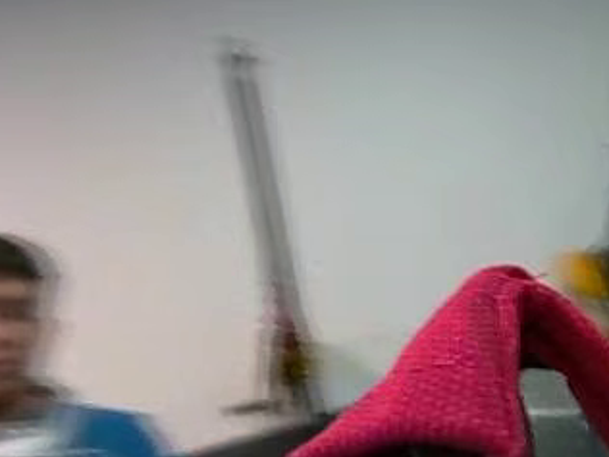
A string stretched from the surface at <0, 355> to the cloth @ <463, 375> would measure one hundred twenty centimetres.
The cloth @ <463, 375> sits eight centimetres from the camera.
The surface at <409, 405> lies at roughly seven centimetres from the camera.
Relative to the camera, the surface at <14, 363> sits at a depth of one hundred nineteen centimetres.
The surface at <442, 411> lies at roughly seven centimetres from the camera.
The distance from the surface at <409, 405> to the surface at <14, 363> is one hundred twenty centimetres.
